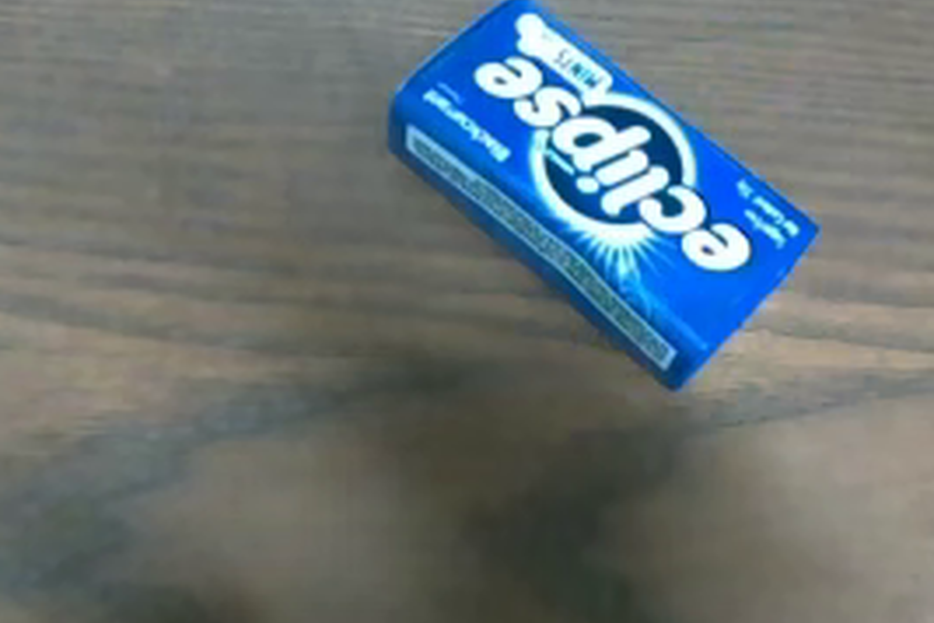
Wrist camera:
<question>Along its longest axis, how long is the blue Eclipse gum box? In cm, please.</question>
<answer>close to 7.7 centimeters</answer>
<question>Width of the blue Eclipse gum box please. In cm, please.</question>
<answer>Probably around 3.9 centimeters.</answer>
